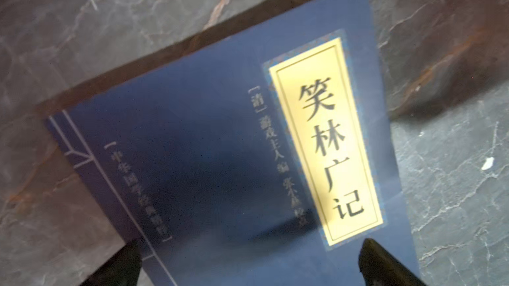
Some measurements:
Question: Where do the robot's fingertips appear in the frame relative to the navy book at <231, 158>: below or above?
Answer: below

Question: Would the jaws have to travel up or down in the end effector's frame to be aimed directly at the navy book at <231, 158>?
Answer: up

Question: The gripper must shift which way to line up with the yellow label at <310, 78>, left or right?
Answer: right

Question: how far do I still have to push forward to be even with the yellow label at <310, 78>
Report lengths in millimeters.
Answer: approximately 29mm

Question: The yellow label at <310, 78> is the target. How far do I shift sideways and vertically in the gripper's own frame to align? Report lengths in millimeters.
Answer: right by 26mm; up by 63mm

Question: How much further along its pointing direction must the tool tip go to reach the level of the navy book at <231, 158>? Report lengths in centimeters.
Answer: approximately 1.9cm

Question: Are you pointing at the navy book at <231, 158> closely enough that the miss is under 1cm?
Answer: no

